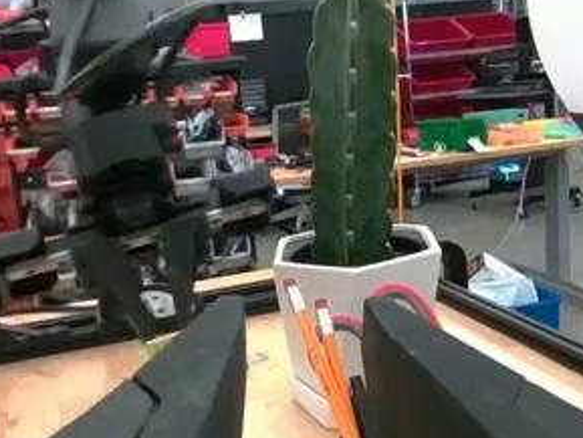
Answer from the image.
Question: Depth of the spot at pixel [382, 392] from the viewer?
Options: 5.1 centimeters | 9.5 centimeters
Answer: 9.5 centimeters

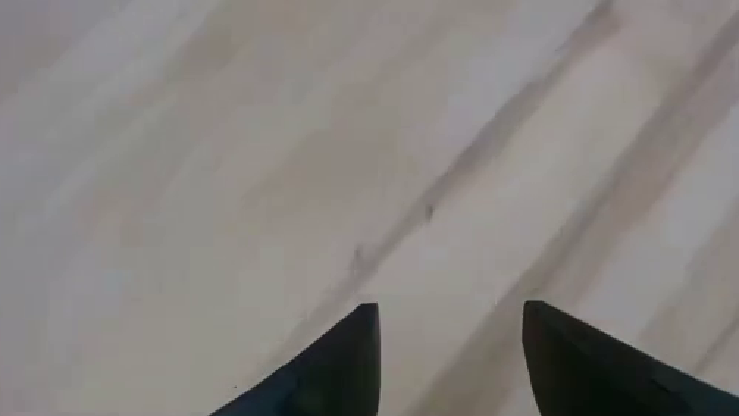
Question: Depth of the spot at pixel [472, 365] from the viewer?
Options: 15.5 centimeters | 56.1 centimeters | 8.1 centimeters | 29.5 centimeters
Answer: 15.5 centimeters

